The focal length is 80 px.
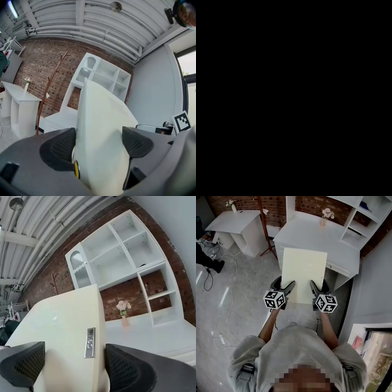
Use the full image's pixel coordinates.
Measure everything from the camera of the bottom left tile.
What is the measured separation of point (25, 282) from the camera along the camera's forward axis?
2072 millimetres

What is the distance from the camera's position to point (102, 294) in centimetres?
122.8

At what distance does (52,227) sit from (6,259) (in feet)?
5.48

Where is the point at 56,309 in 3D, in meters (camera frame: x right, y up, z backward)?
(-0.072, -0.026, -0.131)

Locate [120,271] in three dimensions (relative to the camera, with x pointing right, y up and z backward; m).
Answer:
(0.276, 0.271, -1.043)

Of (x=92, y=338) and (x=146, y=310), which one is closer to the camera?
(x=92, y=338)

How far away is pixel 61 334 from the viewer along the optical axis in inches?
3.66

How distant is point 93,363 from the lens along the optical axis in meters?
0.06

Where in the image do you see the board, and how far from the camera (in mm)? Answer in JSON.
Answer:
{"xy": [63, 347], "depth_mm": 81}

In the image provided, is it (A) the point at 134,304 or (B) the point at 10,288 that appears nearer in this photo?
(A) the point at 134,304

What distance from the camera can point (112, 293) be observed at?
117.0 centimetres

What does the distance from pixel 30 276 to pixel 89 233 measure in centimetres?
201.8

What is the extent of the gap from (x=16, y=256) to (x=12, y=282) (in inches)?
51.78

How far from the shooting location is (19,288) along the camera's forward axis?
7.390 ft

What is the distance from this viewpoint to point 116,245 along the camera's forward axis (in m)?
0.81

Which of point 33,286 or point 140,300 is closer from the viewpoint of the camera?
point 140,300

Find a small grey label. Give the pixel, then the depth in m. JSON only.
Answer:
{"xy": [90, 342], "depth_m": 0.082}

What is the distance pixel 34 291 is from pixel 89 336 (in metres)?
2.90

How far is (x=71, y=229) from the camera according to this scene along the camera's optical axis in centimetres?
133.0
